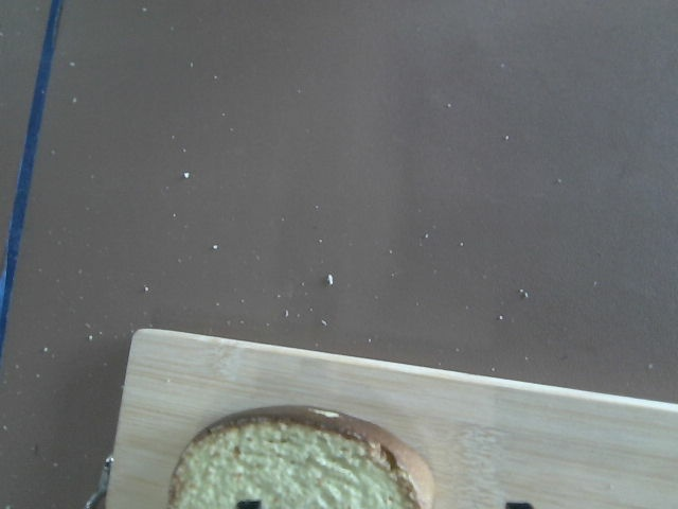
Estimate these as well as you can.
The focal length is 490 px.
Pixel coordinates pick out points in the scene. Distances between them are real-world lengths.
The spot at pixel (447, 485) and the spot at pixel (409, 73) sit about 7.2 in from each other.
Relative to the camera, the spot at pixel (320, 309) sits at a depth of 9.1 in.
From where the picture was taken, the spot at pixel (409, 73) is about 9.3 in away.
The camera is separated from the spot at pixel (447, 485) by 7.5 in.
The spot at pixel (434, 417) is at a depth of 7.7 in.
